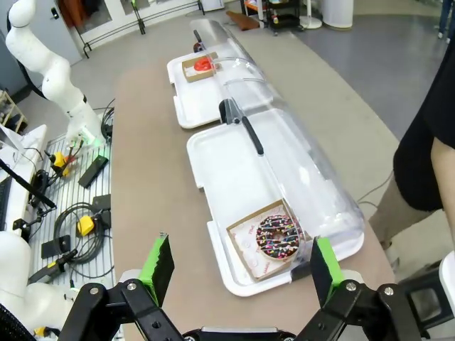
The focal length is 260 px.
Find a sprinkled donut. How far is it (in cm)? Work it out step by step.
Position in the image: (277, 236)
Edge pixels: (267, 217), (287, 257)
Size in pixels = sqrt((287 - 267)**2 + (257 - 217)**2) = 45 px
True size ~ 9.1 cm
Distance = focal length * true size / size in pixels = 260 * 9.1 / 45 = 52.6 cm
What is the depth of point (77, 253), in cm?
75.4
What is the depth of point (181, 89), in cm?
89.9
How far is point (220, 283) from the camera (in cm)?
50.5
